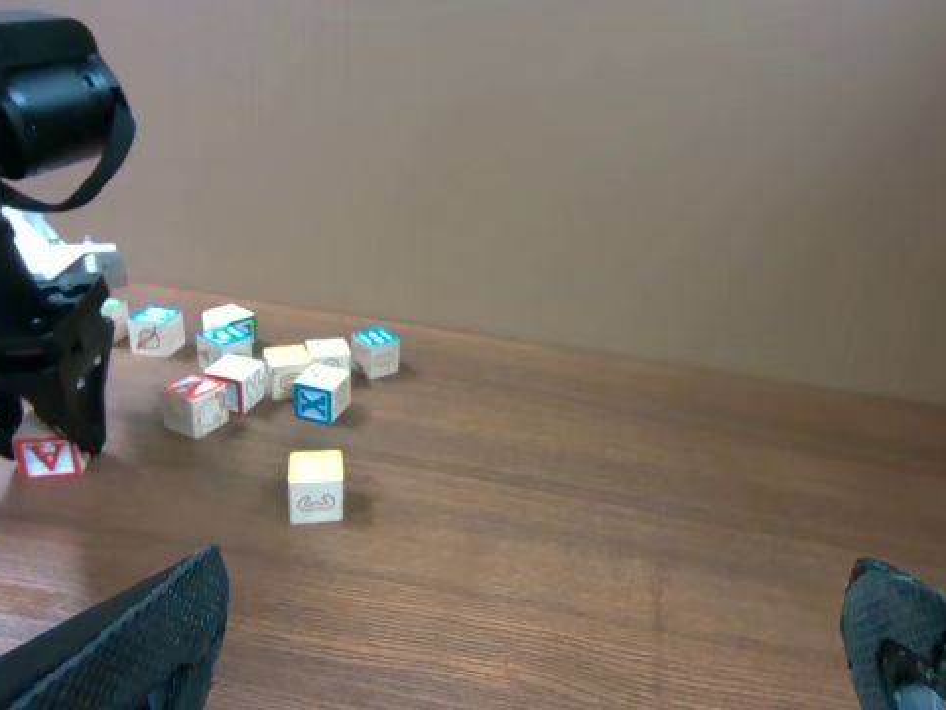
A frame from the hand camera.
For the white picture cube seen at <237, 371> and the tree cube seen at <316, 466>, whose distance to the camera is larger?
The white picture cube
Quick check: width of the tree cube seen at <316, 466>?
2.9 cm
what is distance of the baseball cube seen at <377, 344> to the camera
52.4 cm
